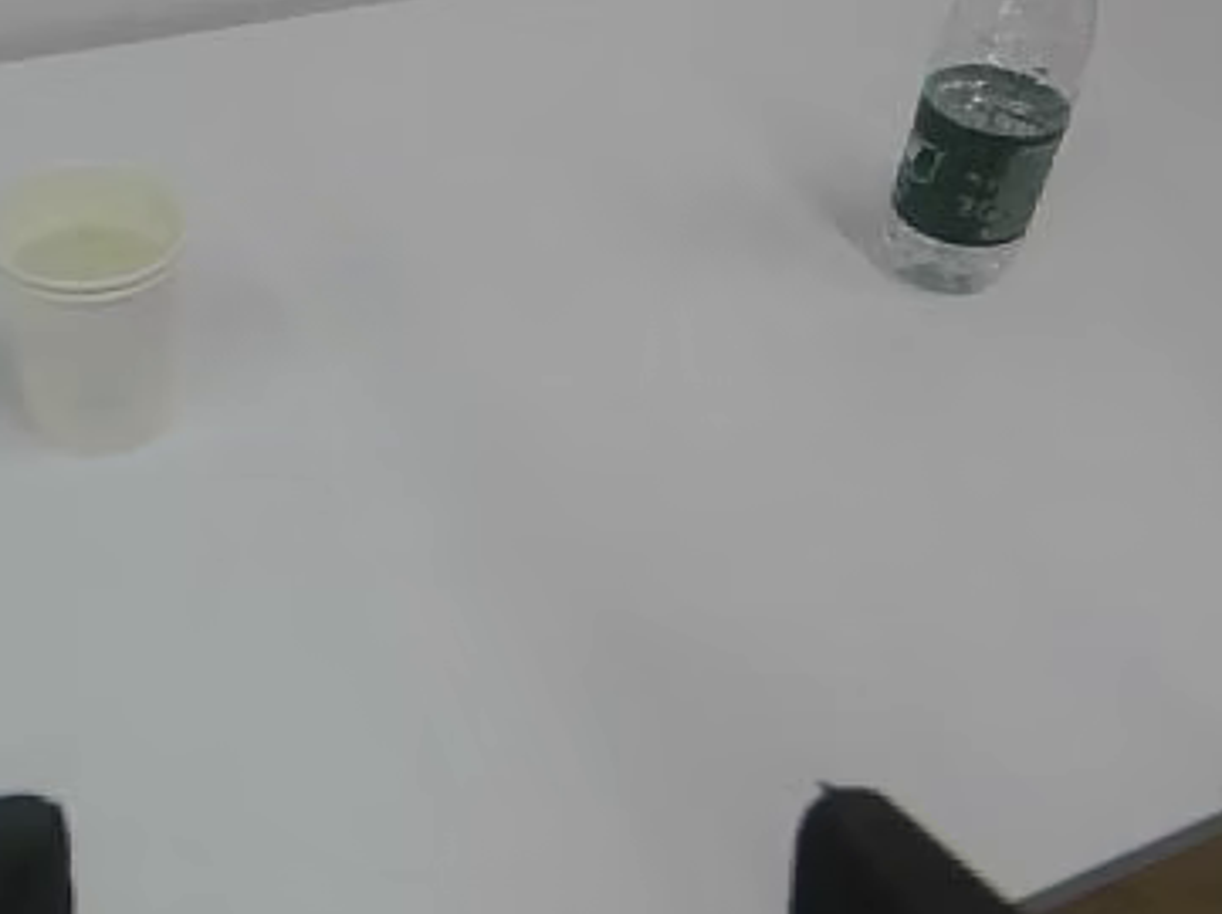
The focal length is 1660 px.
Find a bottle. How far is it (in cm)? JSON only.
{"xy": [1007, 62], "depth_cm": 65.2}
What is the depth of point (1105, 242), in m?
0.741
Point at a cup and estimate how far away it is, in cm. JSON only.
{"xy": [82, 238], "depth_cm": 59.8}
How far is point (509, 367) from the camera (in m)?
0.653
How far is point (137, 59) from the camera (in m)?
0.805
